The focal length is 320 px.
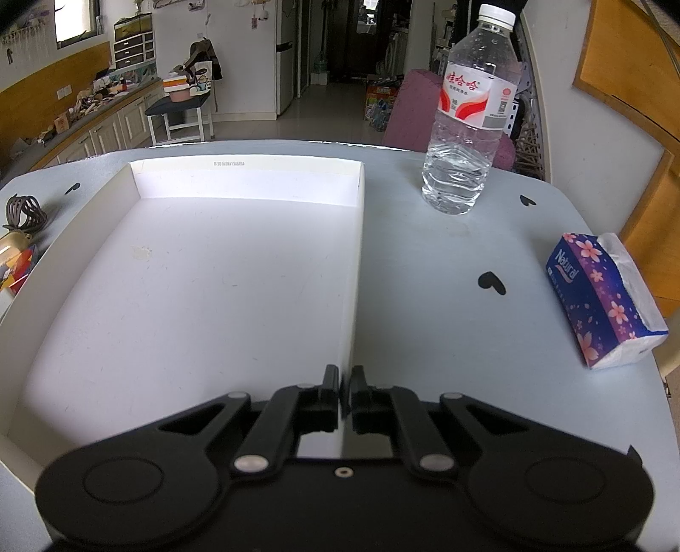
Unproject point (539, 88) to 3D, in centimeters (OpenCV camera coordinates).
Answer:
(37.6, -40.3, 43.3)

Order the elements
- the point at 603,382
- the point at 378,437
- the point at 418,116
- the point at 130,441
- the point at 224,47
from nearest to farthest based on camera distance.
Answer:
the point at 130,441, the point at 378,437, the point at 603,382, the point at 418,116, the point at 224,47

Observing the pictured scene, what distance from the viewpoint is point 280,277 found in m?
0.239

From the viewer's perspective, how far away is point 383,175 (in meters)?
0.358

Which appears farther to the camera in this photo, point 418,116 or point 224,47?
point 224,47

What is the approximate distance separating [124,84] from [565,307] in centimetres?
299.9

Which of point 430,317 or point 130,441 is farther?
point 430,317

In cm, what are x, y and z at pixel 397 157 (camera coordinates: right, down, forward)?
(6.8, -18.3, 39.4)

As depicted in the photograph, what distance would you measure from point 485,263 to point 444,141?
12.2 centimetres

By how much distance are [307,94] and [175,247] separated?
11.230ft

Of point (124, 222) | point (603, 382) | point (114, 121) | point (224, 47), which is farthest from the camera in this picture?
point (224, 47)

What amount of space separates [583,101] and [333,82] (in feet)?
12.864

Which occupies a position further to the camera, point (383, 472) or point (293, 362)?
point (293, 362)

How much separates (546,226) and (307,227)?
281mm

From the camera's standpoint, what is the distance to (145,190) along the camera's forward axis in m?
0.297

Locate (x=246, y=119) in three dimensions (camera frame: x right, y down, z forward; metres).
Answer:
(-0.863, -1.503, 2.316)

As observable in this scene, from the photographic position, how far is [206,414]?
77 millimetres

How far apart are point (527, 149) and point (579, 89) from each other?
8.77 inches

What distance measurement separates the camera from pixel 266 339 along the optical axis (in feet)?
0.671

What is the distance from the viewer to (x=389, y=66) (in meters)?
2.816

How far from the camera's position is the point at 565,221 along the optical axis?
13.37 inches

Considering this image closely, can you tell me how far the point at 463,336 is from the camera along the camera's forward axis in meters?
0.219

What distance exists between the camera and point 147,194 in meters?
0.301
